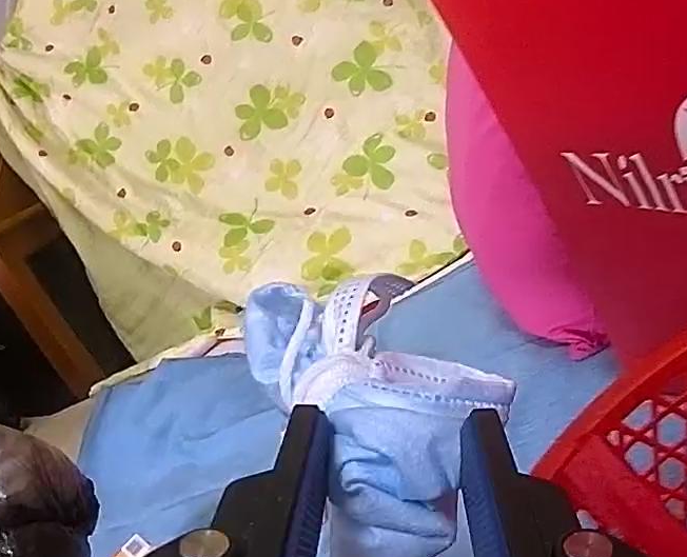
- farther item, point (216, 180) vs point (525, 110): Point (216, 180).
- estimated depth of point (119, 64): 1197 mm.
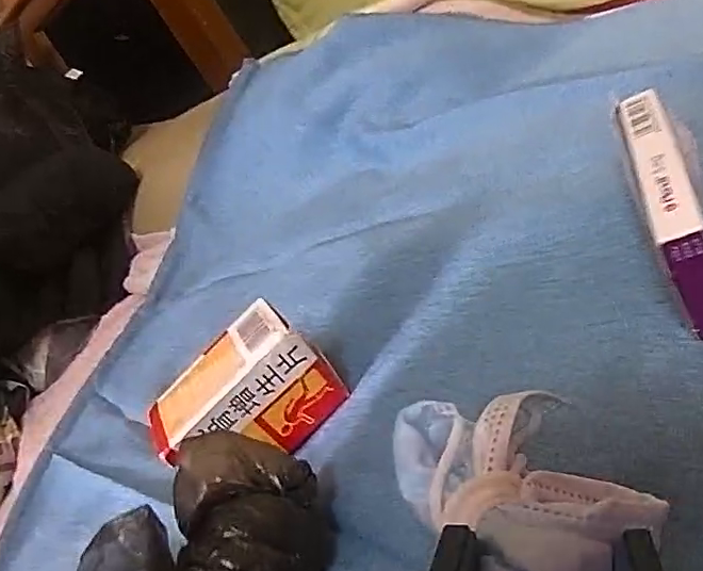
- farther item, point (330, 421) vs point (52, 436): Point (52, 436).
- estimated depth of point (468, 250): 323 mm.
